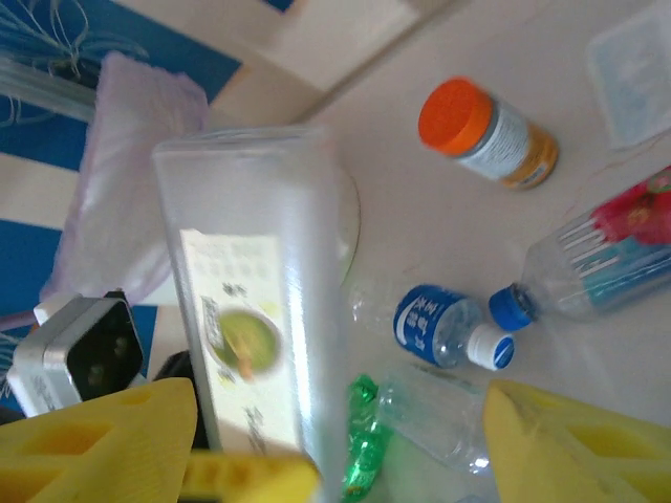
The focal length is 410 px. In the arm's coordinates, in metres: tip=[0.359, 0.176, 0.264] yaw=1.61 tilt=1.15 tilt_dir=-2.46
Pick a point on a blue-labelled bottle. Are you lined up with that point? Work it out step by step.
Blue-labelled bottle: at (609, 257)
Going straight down, the gripper lands: right of the picture
Error right in the picture ≈ -0.005 m
Error up in the picture ≈ 0.077 m
Picture right, in the arm's axes = (cos(yaw), sin(yaw)) = (cos(1.61), sin(1.61)) = (-0.039, 0.999)
Picture up, in the arm's axes = (-sin(yaw), cos(yaw)) = (-0.999, -0.039)
Move = error right × picture right + error up × picture up = -0.005 × (-0.039, 0.999) + 0.077 × (-0.999, -0.039) = (-0.077, -0.008) m
Target = tip + move = (0.359, 0.176) + (-0.077, -0.008) = (0.282, 0.168) m
Distance to move = √((-0.077)² + (-0.008)²) = 0.077 m
Lined up (within 0.02 m)? 0.077 ≥ 0.02, so no
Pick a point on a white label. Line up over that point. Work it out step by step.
White label: at (504, 152)
Going straight down, the gripper lands: right of the picture
Error right in the picture ≈ -0.051 m
Error up in the picture ≈ 0.167 m
Picture right, in the arm's axes = (cos(yaw), sin(yaw)) = (cos(1.61), sin(1.61)) = (-0.039, 0.999)
Picture up, in the arm's axes = (-sin(yaw), cos(yaw)) = (-0.999, -0.039)
Move = error right × picture right + error up × picture up = -0.051 × (-0.039, 0.999) + 0.167 × (-0.999, -0.039) = (-0.165, -0.057) m
Target = tip + move = (0.359, 0.176) + (-0.165, -0.057) = (0.194, 0.119) m
Distance to move = √((-0.165)² + (-0.057)²) = 0.175 m
Lined up before the move (within 0.02 m)? 0.175 ≥ 0.02, so no
